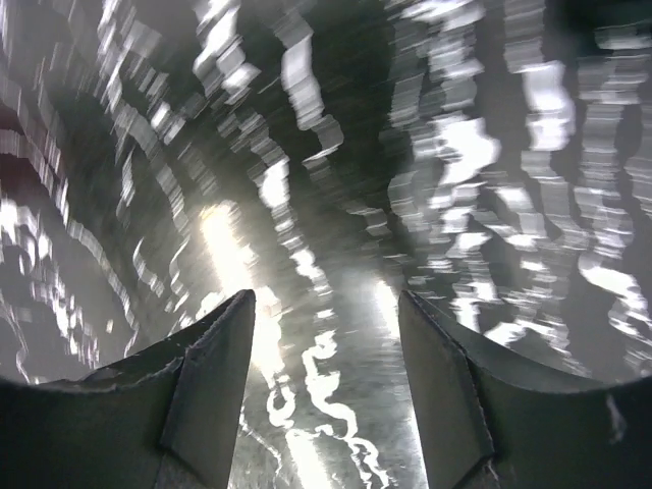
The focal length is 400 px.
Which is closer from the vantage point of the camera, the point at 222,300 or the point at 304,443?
the point at 222,300

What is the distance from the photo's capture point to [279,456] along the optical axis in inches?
13.03

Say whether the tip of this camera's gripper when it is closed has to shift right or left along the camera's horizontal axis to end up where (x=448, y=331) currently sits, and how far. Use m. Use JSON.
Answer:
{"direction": "right", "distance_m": 0.032}

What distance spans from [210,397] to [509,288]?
0.240 meters

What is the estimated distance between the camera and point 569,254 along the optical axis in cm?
26.9

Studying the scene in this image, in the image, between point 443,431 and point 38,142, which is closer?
point 443,431

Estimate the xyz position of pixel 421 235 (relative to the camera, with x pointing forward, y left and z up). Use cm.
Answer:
(26.9, -6.1, 0.9)

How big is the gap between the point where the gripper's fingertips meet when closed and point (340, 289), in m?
0.135

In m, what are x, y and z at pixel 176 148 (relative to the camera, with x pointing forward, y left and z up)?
(0.257, 0.099, 0.065)

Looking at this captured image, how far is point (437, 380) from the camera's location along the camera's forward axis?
0.098 m

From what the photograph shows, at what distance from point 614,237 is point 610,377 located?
11.1cm

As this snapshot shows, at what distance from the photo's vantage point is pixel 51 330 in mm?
301

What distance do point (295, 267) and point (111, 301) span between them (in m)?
0.140

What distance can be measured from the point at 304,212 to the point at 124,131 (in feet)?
0.414

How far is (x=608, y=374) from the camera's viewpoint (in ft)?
0.973

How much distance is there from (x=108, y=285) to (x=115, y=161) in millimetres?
91

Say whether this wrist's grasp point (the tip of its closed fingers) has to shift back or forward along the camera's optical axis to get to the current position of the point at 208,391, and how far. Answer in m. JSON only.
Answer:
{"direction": "back", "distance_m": 0.055}

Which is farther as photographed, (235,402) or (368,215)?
(368,215)

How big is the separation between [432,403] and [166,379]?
2.62 inches

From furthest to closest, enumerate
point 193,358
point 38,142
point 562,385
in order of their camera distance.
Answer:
point 38,142, point 193,358, point 562,385

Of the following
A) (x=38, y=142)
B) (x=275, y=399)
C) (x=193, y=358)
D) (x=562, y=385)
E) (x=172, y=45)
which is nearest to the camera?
(x=562, y=385)

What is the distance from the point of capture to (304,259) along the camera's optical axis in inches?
10.91

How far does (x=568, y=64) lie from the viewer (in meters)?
0.234

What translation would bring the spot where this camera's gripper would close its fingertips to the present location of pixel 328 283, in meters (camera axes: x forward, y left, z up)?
(0.133, -0.001, -0.005)

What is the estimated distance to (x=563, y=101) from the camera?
0.788 ft

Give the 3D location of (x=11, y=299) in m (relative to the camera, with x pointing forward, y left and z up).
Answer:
(0.294, 0.238, -0.037)

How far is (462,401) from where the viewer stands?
0.080 meters
